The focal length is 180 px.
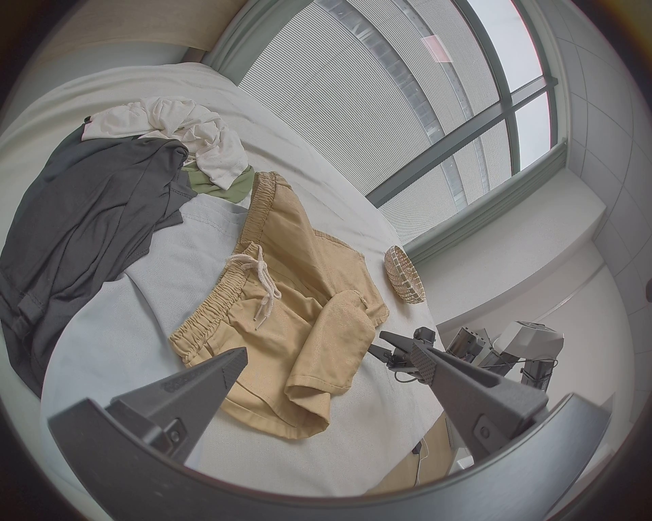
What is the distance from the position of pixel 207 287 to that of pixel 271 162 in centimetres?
42.3

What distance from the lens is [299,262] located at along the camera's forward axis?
27.9 centimetres

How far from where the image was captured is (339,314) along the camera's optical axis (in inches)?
11.37

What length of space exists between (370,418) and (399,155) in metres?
1.584

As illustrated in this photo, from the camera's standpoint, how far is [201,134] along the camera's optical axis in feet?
0.736

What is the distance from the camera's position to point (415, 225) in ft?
5.469

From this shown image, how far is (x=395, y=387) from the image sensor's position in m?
0.364

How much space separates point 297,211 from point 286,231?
1.49 inches

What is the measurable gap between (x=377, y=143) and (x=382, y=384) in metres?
1.426

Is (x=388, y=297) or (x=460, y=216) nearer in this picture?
(x=388, y=297)

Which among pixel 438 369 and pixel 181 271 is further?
pixel 181 271

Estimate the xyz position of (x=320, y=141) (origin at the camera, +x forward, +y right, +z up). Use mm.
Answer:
(1071, -32, 832)

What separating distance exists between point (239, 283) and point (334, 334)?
162mm

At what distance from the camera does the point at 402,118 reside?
0.973 m

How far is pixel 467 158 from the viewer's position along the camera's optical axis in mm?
1114

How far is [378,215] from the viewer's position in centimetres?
131.0

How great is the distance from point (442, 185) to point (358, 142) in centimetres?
86.1

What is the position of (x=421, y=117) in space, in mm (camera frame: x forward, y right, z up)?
(960, 707, 1059)

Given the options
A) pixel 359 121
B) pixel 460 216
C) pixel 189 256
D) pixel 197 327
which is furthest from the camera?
pixel 460 216

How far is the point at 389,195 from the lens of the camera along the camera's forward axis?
1381 mm

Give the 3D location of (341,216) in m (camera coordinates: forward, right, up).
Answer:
(0.647, 0.061, 0.166)

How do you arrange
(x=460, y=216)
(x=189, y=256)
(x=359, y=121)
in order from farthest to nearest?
1. (x=460, y=216)
2. (x=359, y=121)
3. (x=189, y=256)
